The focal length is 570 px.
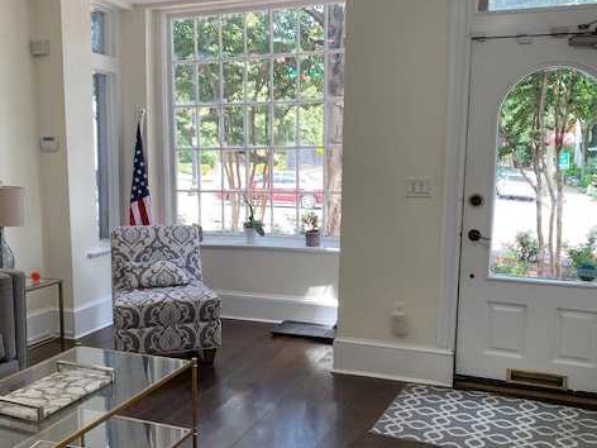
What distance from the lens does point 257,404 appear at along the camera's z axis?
10.2ft

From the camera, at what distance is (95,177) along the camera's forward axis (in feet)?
14.8

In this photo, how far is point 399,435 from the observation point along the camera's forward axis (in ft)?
9.10

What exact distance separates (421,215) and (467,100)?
2.30 feet

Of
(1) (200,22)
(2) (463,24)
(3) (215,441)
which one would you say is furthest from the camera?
(1) (200,22)

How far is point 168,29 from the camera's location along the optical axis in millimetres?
4930

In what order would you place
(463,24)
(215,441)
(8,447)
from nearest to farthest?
(8,447), (215,441), (463,24)

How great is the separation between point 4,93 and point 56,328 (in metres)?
1.78

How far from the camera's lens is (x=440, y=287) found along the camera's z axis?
3391 mm

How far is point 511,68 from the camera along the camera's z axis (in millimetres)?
3201

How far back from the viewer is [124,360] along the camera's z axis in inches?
99.6

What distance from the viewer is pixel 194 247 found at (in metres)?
4.21

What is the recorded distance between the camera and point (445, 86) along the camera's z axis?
10.8ft

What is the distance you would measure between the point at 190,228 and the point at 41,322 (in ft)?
4.36

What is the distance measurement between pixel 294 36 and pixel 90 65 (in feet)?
5.38

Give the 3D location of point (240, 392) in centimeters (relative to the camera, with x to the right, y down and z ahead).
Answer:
(-33, 97, 325)

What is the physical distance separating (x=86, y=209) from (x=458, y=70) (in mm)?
2894

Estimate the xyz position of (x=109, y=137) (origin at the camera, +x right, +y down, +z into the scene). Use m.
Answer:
(-1.63, -0.75, 4.81)

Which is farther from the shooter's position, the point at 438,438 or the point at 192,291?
the point at 192,291

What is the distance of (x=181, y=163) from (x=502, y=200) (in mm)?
2851

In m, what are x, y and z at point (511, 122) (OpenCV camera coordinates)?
(1.20, -0.57, 3.25)

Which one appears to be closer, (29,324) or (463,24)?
(463,24)

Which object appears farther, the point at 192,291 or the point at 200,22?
the point at 200,22
